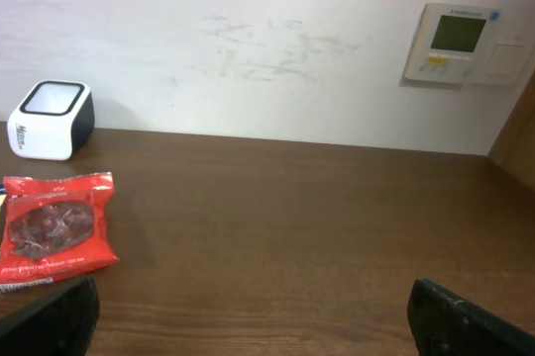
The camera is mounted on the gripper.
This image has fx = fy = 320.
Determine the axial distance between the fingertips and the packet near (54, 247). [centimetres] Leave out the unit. 16.6
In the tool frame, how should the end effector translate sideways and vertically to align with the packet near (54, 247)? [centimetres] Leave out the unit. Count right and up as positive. (-18.1, -10.9)
